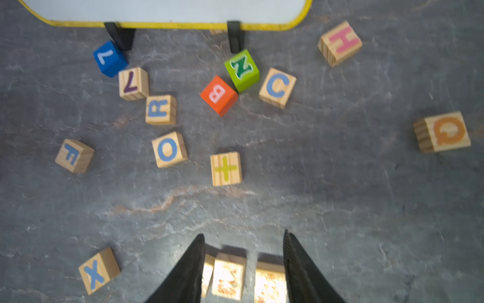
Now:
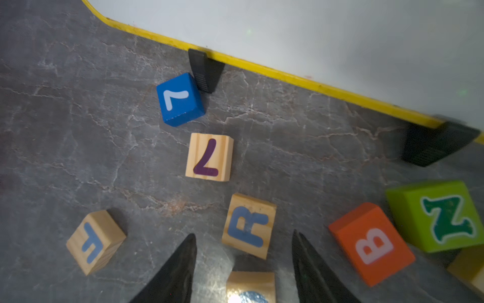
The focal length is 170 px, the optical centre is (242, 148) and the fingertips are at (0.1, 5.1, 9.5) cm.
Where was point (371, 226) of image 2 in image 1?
[214, 84]
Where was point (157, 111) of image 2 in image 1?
[99, 72]
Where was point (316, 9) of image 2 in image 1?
out of view
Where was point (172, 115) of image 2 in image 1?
[105, 66]
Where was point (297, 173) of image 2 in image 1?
[185, 79]
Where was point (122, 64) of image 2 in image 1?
[69, 51]
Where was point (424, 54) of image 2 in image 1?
out of view
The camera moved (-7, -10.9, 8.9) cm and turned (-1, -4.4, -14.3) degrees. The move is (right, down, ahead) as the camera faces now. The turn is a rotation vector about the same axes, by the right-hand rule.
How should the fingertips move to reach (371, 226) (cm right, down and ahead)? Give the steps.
In image 1: (214, 84)
Lens distortion: small, but non-square pixels can throw off triangulation
Depth by eye ≈ 9.6 cm
Right of the camera ≈ 7.3 cm
Down from the camera ≈ 4.1 cm
Offset = (right, down, depth) - fingertips = (7.3, 4.1, 9.6) - (0.1, 5.1, 9.5) = (7.2, -1.0, 0.1) cm
Is that point where the fingertips would close? no
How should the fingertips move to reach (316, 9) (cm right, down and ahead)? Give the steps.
In image 1: out of view, so can't triangulate
Depth by eye ≈ 8.1 cm
Right of the camera ≈ 3.6 cm
Down from the camera ≈ -6.1 cm
Offset = (right, down, depth) - fingertips = (3.6, -6.1, 8.1) - (0.1, 5.1, 9.5) = (3.5, -11.2, -1.4) cm
Is that point where the fingertips would close? no
